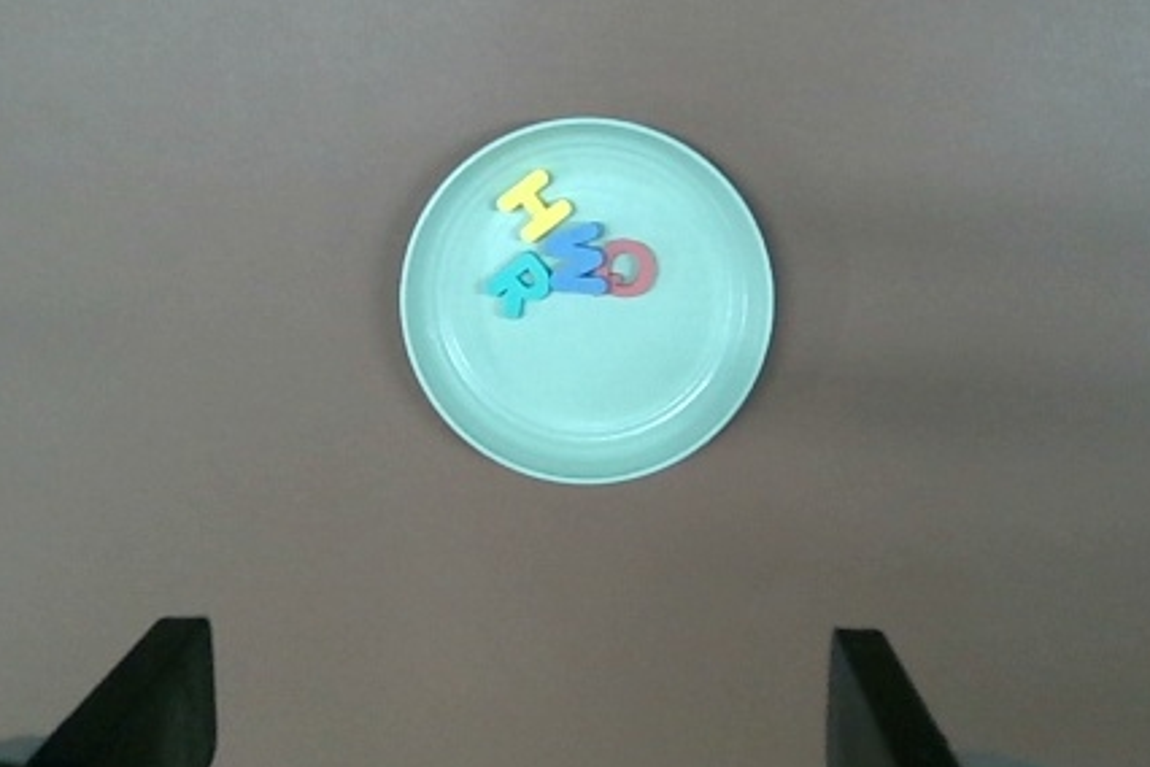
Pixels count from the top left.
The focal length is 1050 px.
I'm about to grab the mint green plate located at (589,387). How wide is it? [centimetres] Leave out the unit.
20.0

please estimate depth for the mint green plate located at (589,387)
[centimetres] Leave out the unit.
58.9

